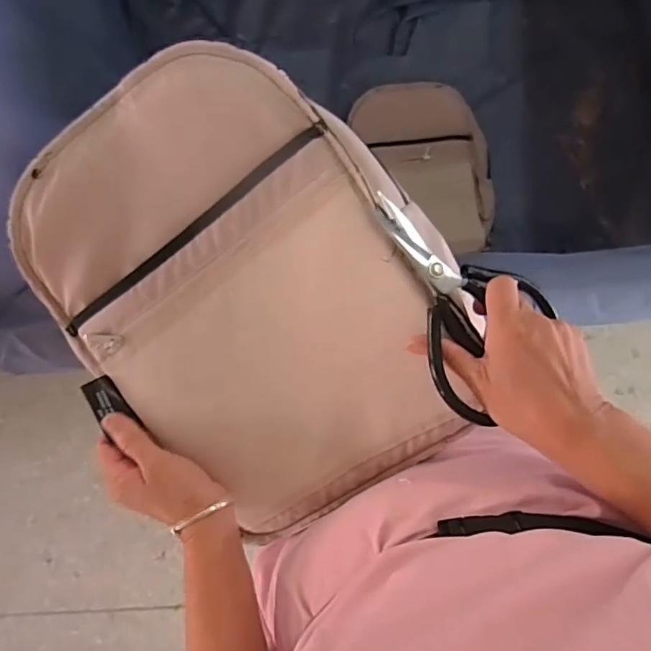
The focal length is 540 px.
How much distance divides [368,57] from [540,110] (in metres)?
0.376

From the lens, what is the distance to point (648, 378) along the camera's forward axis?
127.5cm

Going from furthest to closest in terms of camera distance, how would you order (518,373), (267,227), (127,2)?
(127,2), (267,227), (518,373)

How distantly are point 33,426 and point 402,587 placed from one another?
1170 millimetres

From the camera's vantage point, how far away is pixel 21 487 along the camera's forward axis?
1207mm

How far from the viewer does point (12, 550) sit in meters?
1.205

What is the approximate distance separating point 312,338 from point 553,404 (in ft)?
0.603

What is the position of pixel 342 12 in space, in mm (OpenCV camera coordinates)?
(31, -629, 1108)

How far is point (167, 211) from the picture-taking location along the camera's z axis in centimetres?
42.4

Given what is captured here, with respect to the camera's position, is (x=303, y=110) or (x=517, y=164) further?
(x=517, y=164)

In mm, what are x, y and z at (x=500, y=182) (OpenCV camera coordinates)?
(372, -305, 1185)

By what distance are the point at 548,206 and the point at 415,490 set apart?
0.945m

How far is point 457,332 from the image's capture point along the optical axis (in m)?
0.404

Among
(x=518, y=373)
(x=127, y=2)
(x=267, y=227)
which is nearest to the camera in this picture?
(x=518, y=373)

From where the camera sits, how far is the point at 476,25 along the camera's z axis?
44.84 inches

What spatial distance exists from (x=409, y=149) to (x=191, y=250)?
2.602 feet

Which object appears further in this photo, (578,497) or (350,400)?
(350,400)

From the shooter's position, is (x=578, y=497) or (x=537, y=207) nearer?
(x=578, y=497)

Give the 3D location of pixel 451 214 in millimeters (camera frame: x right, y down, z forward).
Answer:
(253, -224, 1120)

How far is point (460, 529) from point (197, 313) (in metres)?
0.256

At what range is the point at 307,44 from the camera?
1.096 metres

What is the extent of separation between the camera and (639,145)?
1.205 metres

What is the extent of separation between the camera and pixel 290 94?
39.9cm
